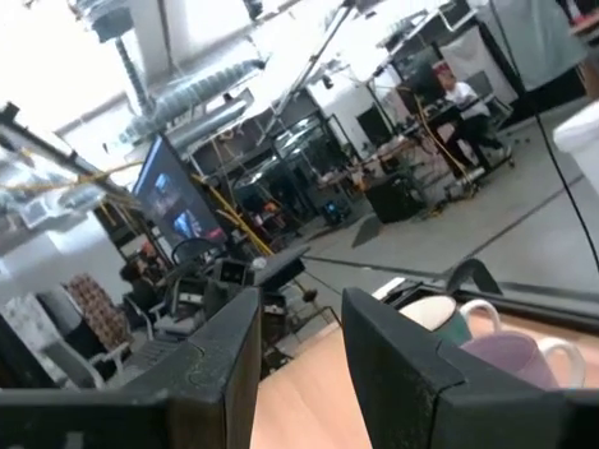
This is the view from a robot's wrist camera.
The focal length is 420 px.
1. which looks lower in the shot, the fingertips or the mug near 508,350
The mug near 508,350 is lower in the shot.
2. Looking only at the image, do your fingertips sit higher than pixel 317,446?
Yes.
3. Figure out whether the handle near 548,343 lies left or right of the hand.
Should be right.
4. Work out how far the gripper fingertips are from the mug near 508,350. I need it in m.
0.386 m.
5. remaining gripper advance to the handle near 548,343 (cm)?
23.0 cm more.
